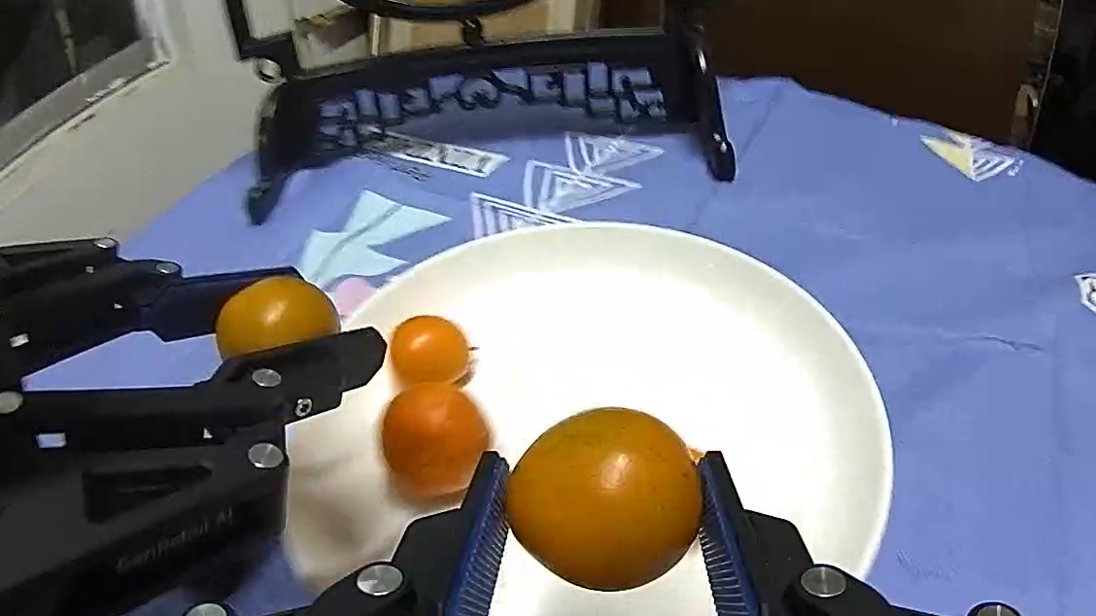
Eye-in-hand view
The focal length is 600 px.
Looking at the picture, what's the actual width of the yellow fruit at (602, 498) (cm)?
approx. 3.4 cm
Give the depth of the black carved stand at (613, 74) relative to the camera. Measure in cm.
approx. 45.3 cm
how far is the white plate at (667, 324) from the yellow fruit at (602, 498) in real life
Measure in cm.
approx. 21.2 cm
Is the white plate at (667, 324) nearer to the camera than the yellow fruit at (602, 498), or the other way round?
the yellow fruit
